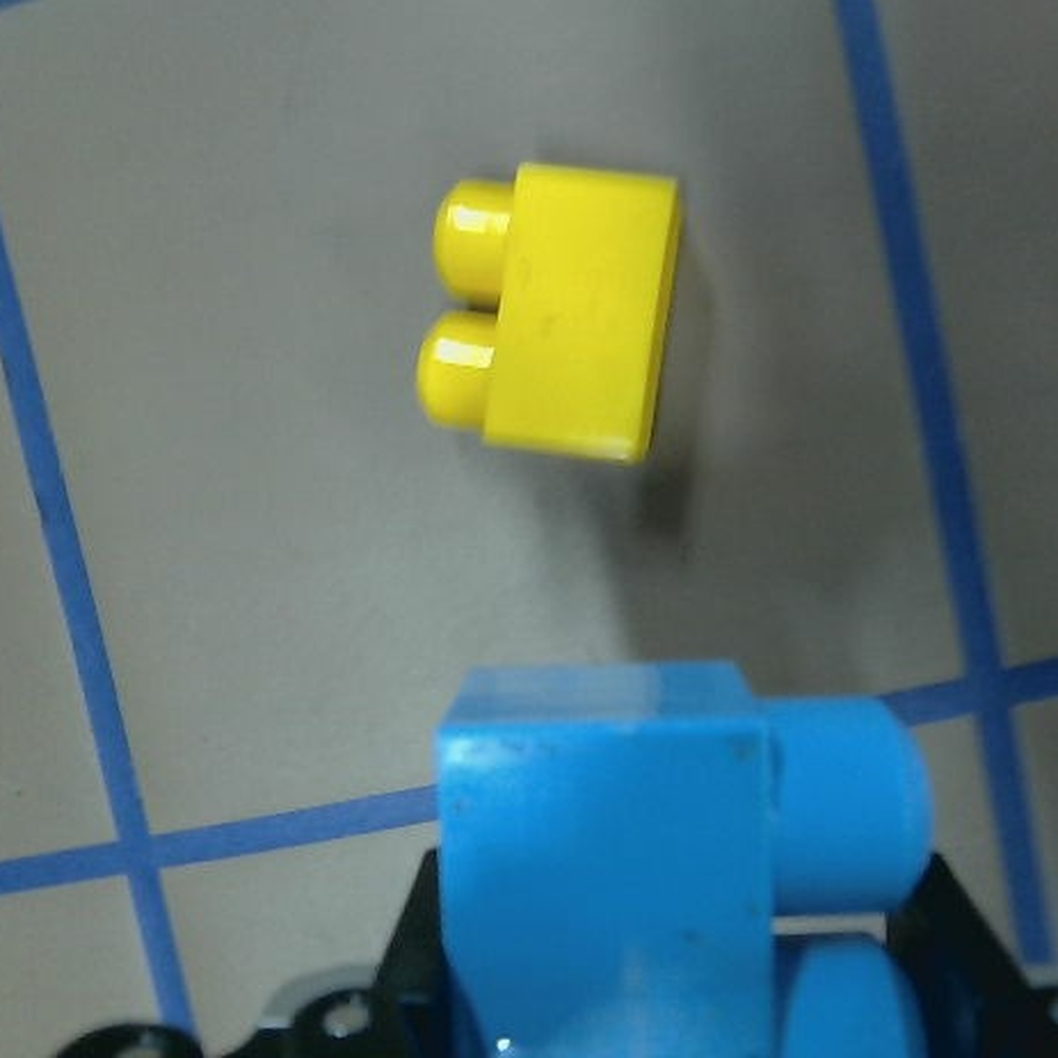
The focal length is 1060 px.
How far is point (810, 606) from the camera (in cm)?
27.9
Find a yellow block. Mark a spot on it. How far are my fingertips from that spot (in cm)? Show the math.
Where the fingertips would meet: pixel (693, 894), depth ~ 16.0 cm
Yellow block: pixel (572, 252), depth ~ 24.6 cm
Ahead = object depth - fingertip depth = 24.6 - 16.0 = 8.6 cm
Right of the fingertips ~ -2.2 cm
Down from the fingertips ~ -11.8 cm
Total distance = sqrt(ahead**2 + right**2 + down**2) = sqrt(8.6**2 + (-2.2)**2 + (-11.8)**2) = 14.8 cm
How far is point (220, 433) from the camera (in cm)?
29.1
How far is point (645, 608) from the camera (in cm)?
28.4
